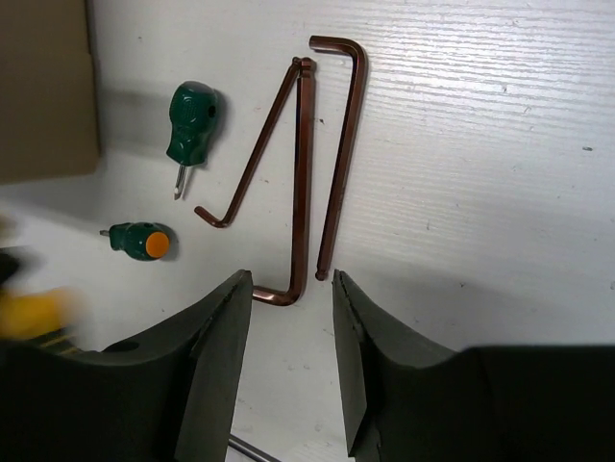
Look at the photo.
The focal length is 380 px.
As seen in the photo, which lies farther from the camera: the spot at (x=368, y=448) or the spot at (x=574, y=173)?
The spot at (x=574, y=173) is further away.

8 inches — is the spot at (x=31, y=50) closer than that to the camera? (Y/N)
N

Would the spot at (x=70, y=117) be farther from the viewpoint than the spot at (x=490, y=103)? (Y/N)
Y

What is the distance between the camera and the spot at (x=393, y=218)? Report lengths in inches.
9.6 inches from the camera.

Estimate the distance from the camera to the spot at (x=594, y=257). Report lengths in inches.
Roughly 7.9 inches from the viewpoint.

